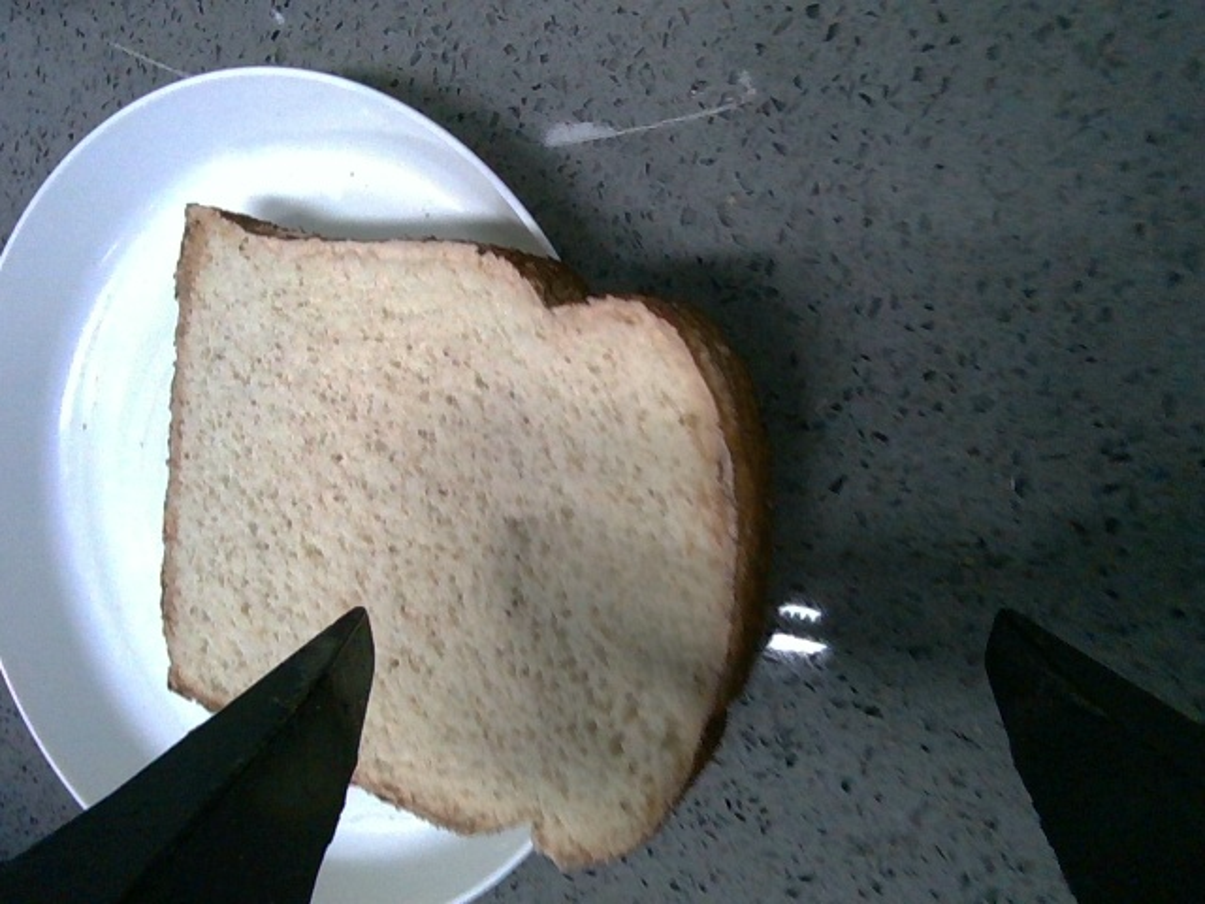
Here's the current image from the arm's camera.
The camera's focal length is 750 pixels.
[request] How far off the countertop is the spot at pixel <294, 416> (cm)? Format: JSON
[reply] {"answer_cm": 2.3}
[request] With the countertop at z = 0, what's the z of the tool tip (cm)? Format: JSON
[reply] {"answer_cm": 4.3}
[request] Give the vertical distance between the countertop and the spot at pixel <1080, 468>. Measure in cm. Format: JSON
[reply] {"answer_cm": 0.0}
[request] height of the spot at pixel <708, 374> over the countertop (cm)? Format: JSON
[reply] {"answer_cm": 4.0}
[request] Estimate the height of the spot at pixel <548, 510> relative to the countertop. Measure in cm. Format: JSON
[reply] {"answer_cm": 3.2}
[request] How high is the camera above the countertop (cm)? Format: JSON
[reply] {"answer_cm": 13.7}
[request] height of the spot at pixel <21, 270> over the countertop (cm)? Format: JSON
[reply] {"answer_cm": 1.8}
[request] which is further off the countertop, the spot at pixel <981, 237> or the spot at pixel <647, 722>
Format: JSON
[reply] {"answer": "spot at pixel <647, 722>"}
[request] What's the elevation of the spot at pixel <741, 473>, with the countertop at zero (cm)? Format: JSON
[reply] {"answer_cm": 3.8}
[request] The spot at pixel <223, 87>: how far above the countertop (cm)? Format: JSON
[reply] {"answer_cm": 2.0}
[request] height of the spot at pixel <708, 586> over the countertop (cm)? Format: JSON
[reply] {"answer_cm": 3.6}
